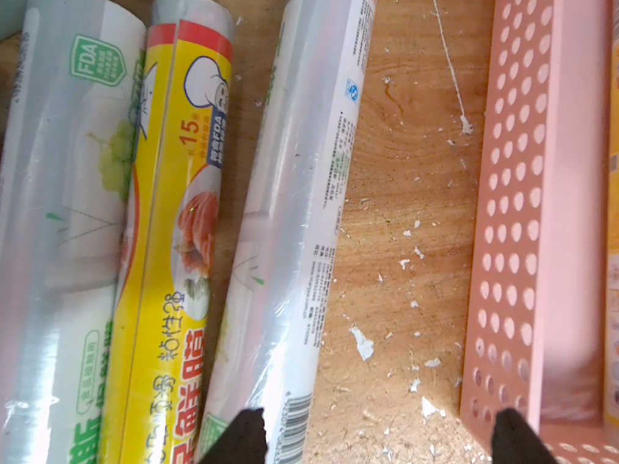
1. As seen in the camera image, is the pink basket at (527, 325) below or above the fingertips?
Above
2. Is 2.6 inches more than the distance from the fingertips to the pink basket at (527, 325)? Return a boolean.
False
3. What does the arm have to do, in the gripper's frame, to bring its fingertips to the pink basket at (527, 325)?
Right 2.8 inches, down 1.7 inches, forward 3.1 inches
